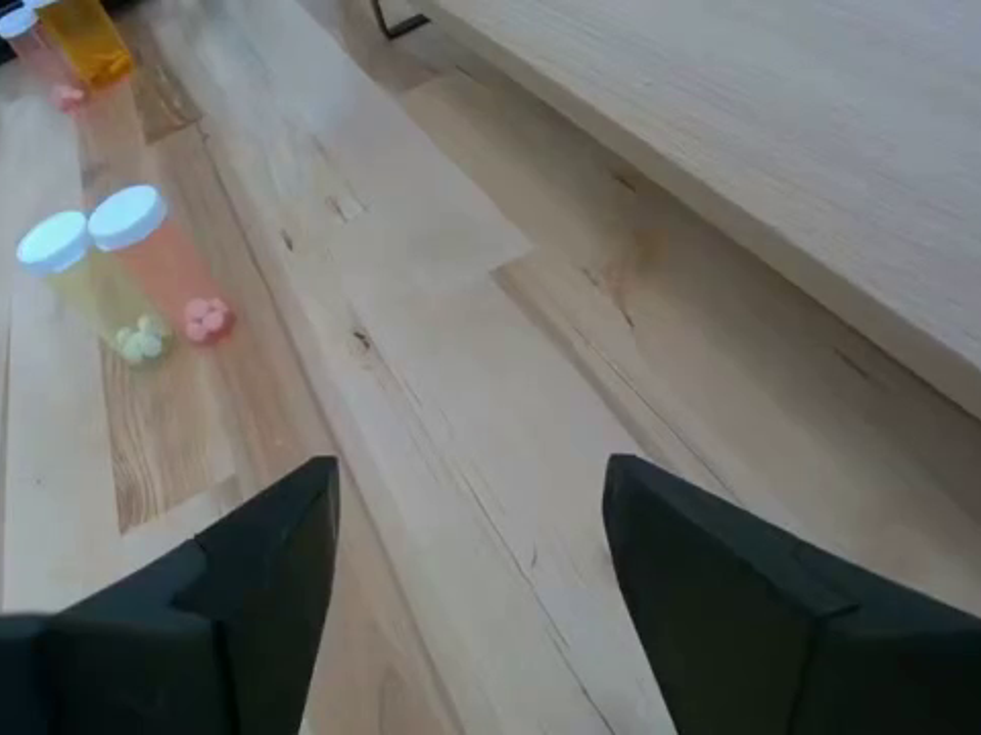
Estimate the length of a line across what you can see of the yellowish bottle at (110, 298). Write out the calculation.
Physical size ≈ 6.5 cm
Opposite edges: (36, 224), (162, 350)
Size in the image = √((162 - 36)² + (350 - 224)²) = 178 px
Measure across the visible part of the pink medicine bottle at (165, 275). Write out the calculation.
Physical size ≈ 6.5 cm
Opposite edges: (112, 195), (210, 343)
Size in the image = √((210 - 112)² + (343 - 195)²) = 178 px
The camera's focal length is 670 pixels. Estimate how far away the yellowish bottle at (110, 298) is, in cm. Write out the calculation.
Depth = focal length · physical size / size in the image = 670 · 6.5 / 178 = 24.5 cm
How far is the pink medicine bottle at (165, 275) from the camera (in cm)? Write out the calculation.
Depth = focal length · physical size / size in the image = 670 · 6.5 / 178 = 24.5 cm
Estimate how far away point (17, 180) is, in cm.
42.4
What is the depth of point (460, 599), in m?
0.18
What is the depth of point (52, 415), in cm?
27.0
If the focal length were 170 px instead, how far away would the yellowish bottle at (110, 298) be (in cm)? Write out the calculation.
Depth = focal length · physical size / size in the image = 170 · 6.5 / 178 = 6.2 cm
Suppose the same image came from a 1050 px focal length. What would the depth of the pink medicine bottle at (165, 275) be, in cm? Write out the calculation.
Depth = focal length · physical size / size in the image = 1050 · 6.5 / 178 = 38.3 cm
